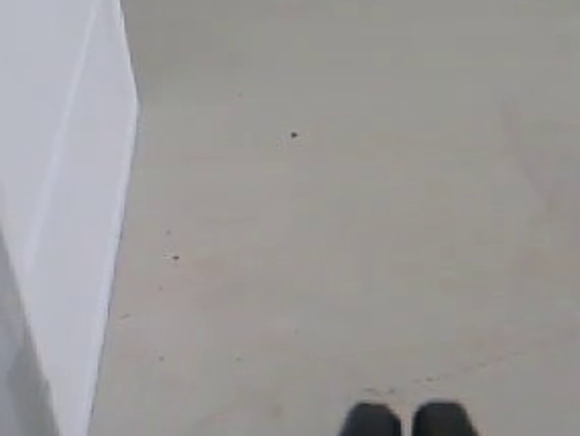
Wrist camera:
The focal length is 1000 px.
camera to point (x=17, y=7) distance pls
298 mm

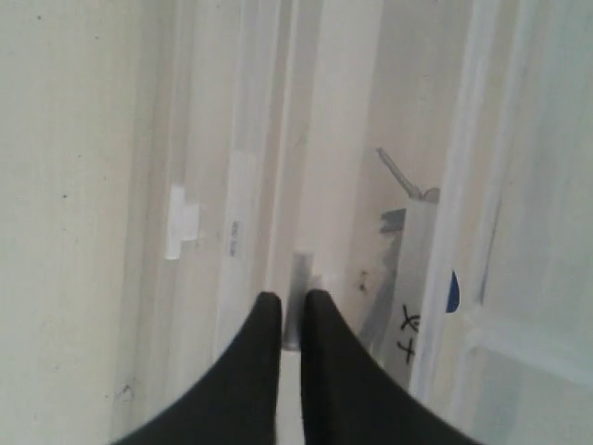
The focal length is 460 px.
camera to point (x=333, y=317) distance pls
103 mm

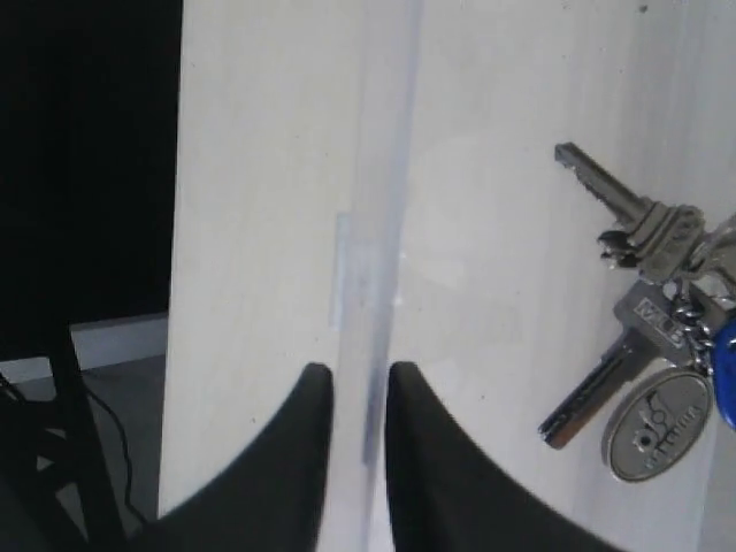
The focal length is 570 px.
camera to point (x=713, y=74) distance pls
251 mm

